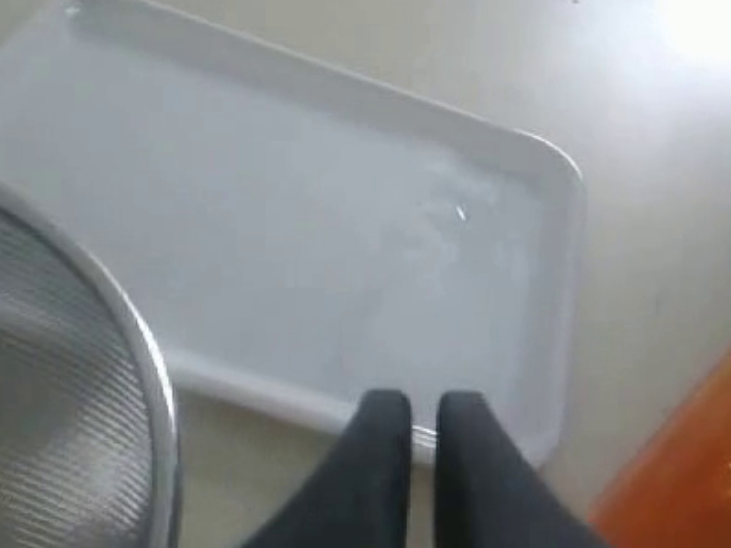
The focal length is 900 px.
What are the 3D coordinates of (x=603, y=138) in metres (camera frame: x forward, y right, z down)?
(0.450, 0.121, -0.069)

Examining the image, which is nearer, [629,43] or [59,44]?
[59,44]

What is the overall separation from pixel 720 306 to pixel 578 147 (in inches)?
4.23

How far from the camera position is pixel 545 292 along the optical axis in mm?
366

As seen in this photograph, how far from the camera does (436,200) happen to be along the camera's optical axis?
0.390m

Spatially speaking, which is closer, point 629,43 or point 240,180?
point 240,180

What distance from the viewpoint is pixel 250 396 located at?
300 millimetres

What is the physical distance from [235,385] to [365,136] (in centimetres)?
15.3

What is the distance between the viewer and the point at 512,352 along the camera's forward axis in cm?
34.0

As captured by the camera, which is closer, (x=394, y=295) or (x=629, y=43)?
(x=394, y=295)

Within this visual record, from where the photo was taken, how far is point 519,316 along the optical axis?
0.354 metres

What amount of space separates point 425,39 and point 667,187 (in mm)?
150

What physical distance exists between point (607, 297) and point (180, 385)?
0.586 feet

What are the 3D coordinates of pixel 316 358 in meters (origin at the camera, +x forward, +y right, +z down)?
(0.321, -0.017, 0.030)

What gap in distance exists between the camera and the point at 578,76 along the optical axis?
0.485 m

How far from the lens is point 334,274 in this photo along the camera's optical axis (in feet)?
1.146

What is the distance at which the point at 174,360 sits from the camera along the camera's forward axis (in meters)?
0.306

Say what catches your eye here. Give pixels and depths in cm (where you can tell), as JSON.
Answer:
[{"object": "bowl", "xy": [4, 400]}, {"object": "white tray", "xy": [224, 215], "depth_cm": 36.1}]
